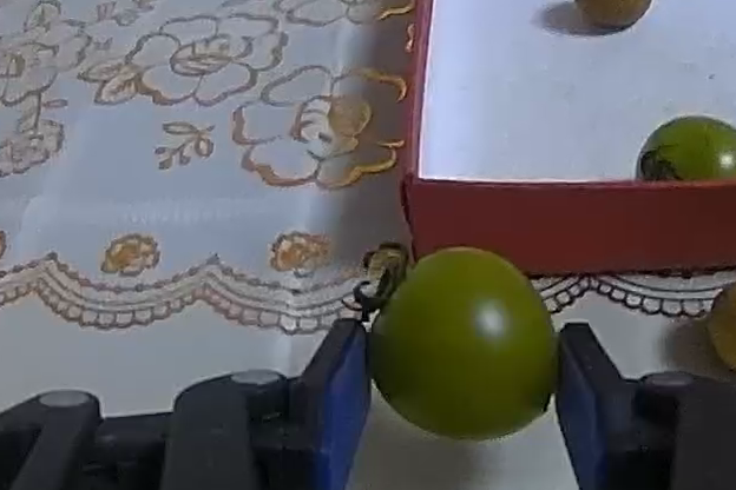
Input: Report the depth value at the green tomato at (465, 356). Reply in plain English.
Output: From the viewpoint of this photo, the green tomato at (465, 356) is 132 mm away.
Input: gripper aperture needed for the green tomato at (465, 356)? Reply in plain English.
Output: Edge to edge, the green tomato at (465, 356) spans 30 mm.
